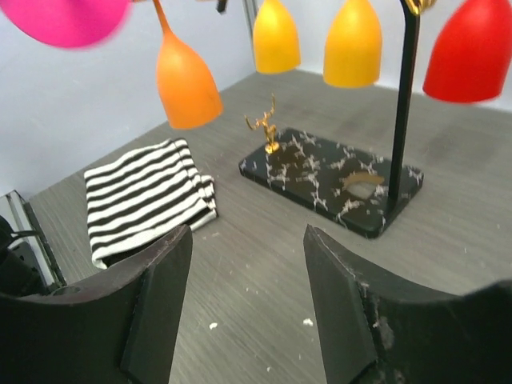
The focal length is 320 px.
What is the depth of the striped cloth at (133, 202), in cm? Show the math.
Real span ≈ 20.0 cm
Endpoints: (87, 222), (199, 174)
Span in pixels = √((199 − 87)² + (222 − 174)²) = 122 px
Distance = focal length × real span / span in pixels = 320 × 20.0 / 122 = 52.5 cm
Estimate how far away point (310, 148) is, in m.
0.53
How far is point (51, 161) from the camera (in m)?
0.69
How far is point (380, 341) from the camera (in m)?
0.06
